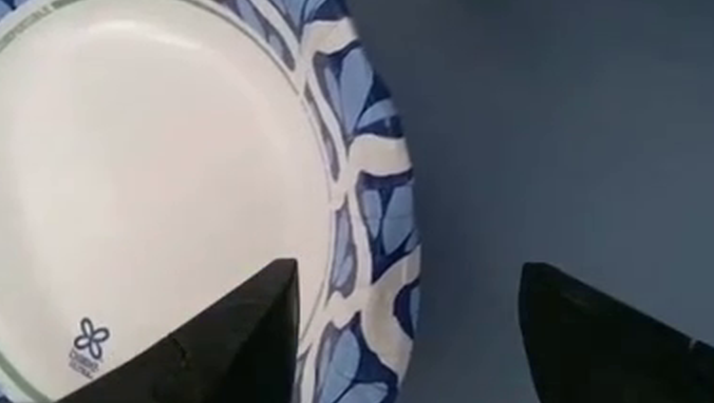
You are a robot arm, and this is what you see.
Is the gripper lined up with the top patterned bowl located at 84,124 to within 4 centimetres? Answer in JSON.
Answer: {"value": false}
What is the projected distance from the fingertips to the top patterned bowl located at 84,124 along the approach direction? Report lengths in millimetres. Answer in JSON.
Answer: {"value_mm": 73}
